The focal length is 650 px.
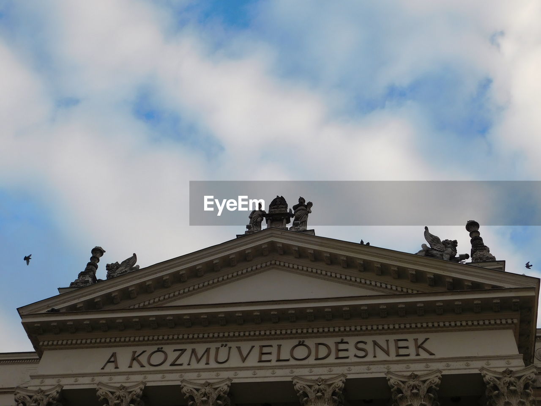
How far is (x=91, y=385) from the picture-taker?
20469mm

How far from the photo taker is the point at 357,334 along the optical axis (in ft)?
67.7

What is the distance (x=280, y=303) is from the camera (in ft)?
68.4

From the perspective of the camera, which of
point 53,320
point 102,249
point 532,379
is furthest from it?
point 102,249

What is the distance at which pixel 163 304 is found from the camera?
22.8 meters

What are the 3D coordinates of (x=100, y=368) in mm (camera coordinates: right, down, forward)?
(-5510, 5345, 21000)

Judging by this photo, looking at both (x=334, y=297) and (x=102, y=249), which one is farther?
(x=102, y=249)

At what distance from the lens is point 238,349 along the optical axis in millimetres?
20812

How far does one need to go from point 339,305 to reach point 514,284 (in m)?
5.46

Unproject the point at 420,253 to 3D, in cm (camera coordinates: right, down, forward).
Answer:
(527, 176, 2280)

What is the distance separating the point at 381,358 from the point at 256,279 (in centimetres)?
553

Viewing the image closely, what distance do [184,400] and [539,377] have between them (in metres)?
12.5

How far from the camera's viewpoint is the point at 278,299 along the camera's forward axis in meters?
22.1

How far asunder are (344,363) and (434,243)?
20.1 feet

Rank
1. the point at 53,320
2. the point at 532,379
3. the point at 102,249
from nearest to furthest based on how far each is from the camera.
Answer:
the point at 532,379 → the point at 53,320 → the point at 102,249

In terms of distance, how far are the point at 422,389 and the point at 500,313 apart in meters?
3.71

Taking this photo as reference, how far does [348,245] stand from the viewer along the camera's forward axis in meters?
22.3

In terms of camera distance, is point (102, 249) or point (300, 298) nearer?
point (300, 298)

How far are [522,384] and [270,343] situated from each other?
24.8 ft

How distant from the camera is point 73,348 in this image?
71.3 ft

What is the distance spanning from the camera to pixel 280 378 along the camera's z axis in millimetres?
19750

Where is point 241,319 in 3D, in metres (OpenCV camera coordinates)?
(-0.95, 3.80, 21.06)
